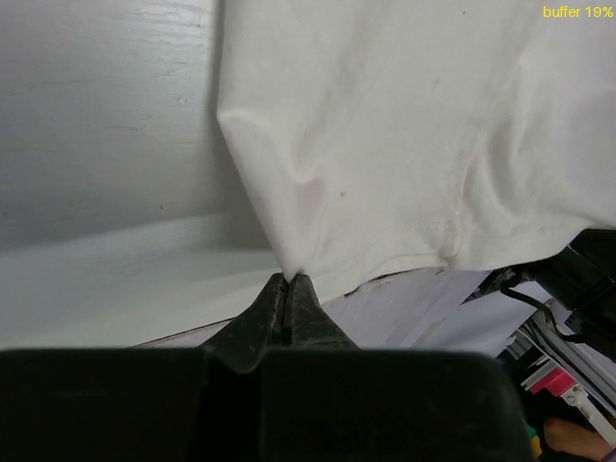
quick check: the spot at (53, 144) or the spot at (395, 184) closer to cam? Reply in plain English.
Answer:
In the depth comparison of the spot at (53, 144) and the spot at (395, 184), the closer one is the spot at (53, 144).
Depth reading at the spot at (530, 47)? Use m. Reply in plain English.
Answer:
The camera is separated from the spot at (530, 47) by 0.19 metres.
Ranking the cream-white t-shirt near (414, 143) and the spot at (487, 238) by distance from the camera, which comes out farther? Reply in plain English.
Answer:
From the camera's viewpoint, the farther of the cream-white t-shirt near (414, 143) and the spot at (487, 238) is the spot at (487, 238).
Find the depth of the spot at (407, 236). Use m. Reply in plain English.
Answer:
The estimated depth of the spot at (407, 236) from the camera is 0.23 metres.
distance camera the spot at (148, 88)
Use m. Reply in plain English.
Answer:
The distance from the camera to the spot at (148, 88) is 0.12 metres.
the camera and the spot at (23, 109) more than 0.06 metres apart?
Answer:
Yes.
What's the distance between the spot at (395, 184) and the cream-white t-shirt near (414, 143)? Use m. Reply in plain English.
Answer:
The straight-line distance between the spot at (395, 184) and the cream-white t-shirt near (414, 143) is 0.02 metres.
